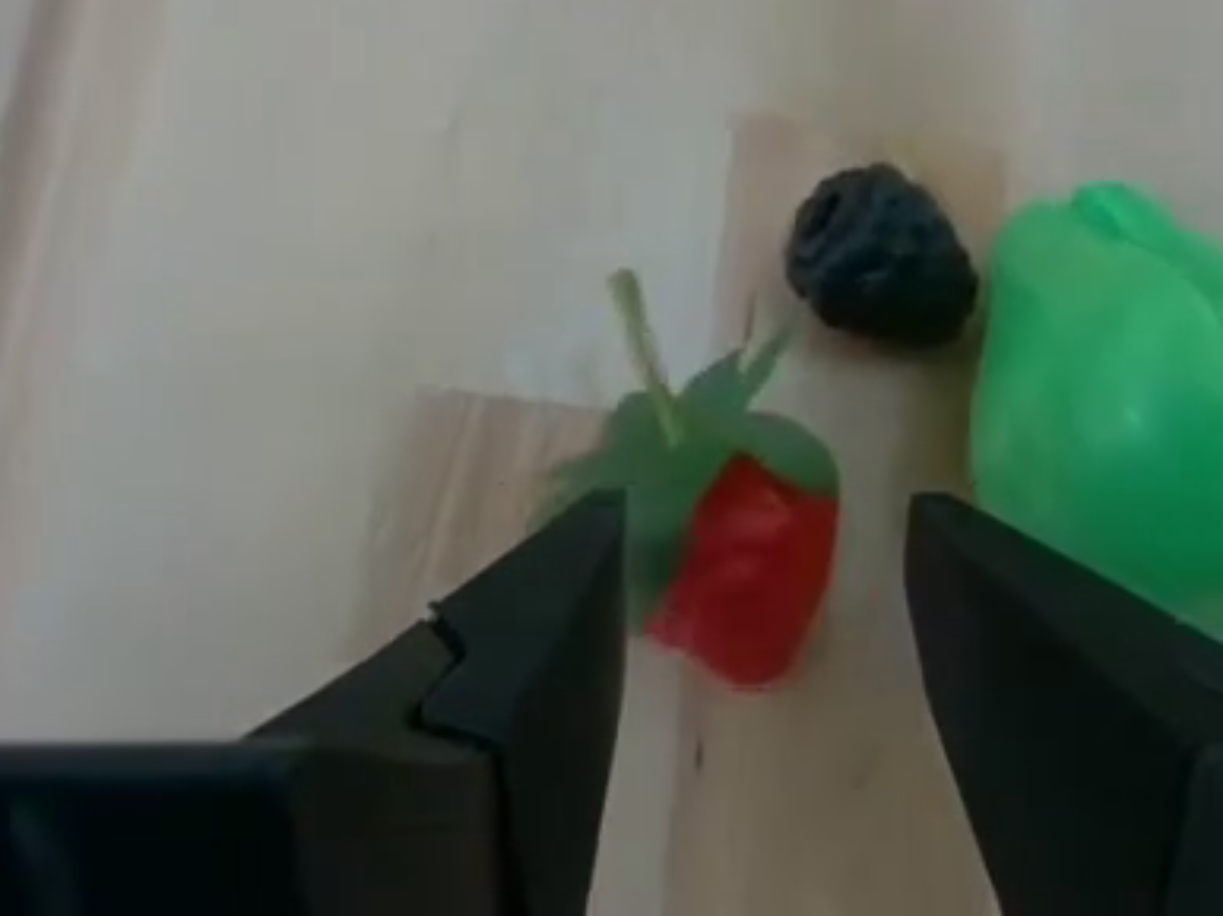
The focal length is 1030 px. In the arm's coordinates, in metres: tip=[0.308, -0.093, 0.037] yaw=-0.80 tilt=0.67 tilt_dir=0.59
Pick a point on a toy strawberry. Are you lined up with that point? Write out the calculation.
Toy strawberry: pixel (736, 546)
Spot straight below the gripper: (719, 566)
Offset right in the image ≈ 0.002 m
Offset up in the image ≈ 0.002 m
Image right, in the arm's axes = (cos(yaw), sin(yaw)) = (cos(-0.80), sin(-0.80)) = (0.697, -0.717)
Image up, in the arm's axes = (-sin(yaw), cos(yaw)) = (0.717, 0.697)
Move = offset right × image right + offset up × image up = 0.002 × (0.697, -0.717) + 0.002 × (0.717, 0.697) = (0.003, 0.000) m
Goal = tip + move = (0.308, -0.093) + (0.003, 0.000) = (0.311, -0.093) m
Distance to move = √(0.003² + 0.000²) = 0.003 m
Lined up (within 0.02 m)? 0.003 < 0.02, so yes
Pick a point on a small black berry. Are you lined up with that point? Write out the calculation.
Small black berry: pixel (882, 261)
Spot straight below the gripper: (719, 566)
Offset right in the image ≈ 0.025 m
Offset up in the image ≈ 0.046 m
Image right, in the arm's axes = (cos(yaw), sin(yaw)) = (cos(-0.80), sin(-0.80)) = (0.697, -0.717)
Image up, in the arm's axes = (-sin(yaw), cos(yaw)) = (0.717, 0.697)
Move = offset right × image right + offset up × image up = 0.025 × (0.697, -0.717) + 0.046 × (0.717, 0.697) = (0.050, 0.014) m
Goal = tip + move = (0.308, -0.093) + (0.050, 0.014) = (0.358, -0.079) m
Distance to move = √(0.050² + 0.014²) = 0.052 m
Lined up (within 0.02 m)? 0.052 ≥ 0.02, so no
